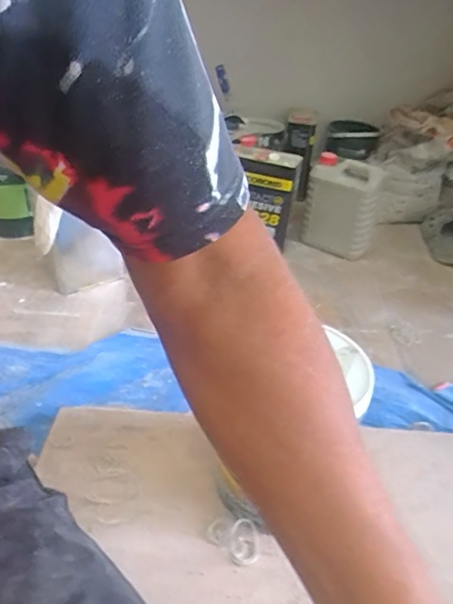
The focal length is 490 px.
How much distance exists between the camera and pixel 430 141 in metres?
1.25

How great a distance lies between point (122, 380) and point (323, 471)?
67.2cm

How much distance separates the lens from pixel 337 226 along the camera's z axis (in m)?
1.22

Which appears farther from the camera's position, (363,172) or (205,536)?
(363,172)

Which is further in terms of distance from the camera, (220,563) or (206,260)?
(220,563)

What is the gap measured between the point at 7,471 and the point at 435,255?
1.22 m

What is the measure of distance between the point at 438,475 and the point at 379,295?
46.3cm

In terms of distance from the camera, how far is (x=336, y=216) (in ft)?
3.98

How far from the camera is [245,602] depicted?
1.759ft

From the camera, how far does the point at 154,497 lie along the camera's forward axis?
0.63 meters

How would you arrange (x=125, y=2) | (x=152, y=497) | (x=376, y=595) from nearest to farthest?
1. (x=125, y=2)
2. (x=376, y=595)
3. (x=152, y=497)

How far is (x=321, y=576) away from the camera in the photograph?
9.25 inches

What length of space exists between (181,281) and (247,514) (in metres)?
0.46

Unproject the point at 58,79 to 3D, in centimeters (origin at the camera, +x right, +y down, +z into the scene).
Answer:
(-6.0, -8.0, 17.9)

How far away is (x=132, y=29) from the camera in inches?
7.02

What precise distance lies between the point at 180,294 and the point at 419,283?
3.585 ft

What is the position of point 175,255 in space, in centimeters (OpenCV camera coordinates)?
(-2.3, -2.1, 22.2)

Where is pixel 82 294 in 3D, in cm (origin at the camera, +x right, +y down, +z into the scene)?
(-30.7, -1.7, 105.5)

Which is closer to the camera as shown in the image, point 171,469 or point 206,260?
point 206,260

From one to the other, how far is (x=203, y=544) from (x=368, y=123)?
1.21 meters

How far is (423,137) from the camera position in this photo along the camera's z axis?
1258 mm

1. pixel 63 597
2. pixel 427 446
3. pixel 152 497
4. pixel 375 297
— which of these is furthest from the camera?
pixel 375 297

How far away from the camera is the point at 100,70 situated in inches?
7.06
